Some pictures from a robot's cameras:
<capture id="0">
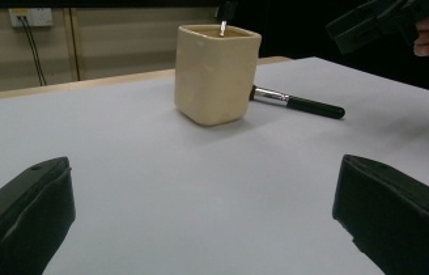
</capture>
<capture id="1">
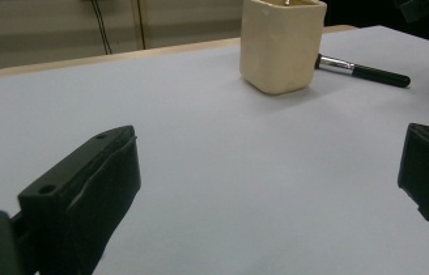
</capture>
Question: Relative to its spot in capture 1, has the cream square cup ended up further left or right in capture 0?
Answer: left

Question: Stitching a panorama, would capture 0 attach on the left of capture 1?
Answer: no

